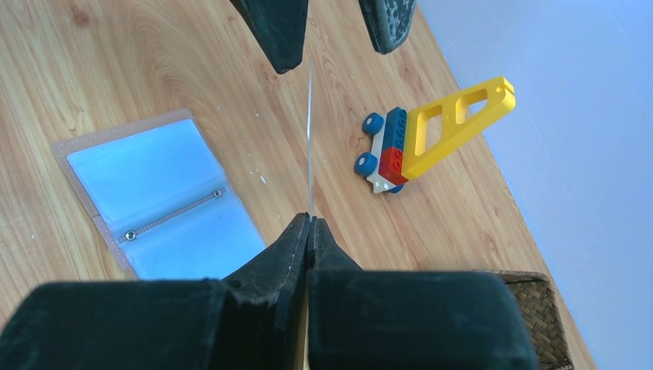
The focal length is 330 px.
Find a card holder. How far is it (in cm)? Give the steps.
Location: (143, 171)
Endpoints: (100, 232), (219, 164)
Size in pixels = sqrt((219 - 100)**2 + (232 - 164)**2) = 137 px
Physical size ~ 10.1 cm
Depth = focal length * physical size / size in pixels = 330 * 10.1 / 137 = 24.3 cm
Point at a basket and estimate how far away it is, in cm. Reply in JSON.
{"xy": [529, 284], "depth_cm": 45.0}
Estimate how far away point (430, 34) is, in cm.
64.4
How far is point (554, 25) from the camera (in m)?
0.514
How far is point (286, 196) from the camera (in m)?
0.327
